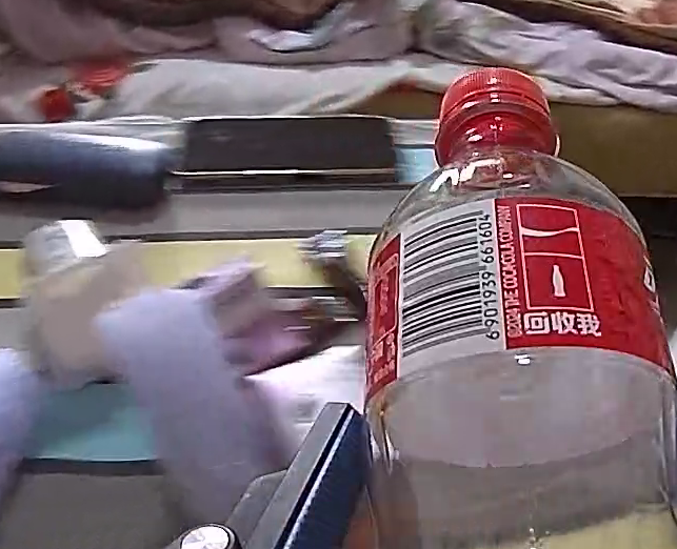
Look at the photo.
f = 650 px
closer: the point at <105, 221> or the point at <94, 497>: the point at <94, 497>
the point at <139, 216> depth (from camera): 39.1 cm
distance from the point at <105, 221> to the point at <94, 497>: 18.9 cm
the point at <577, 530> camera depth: 8.6 cm
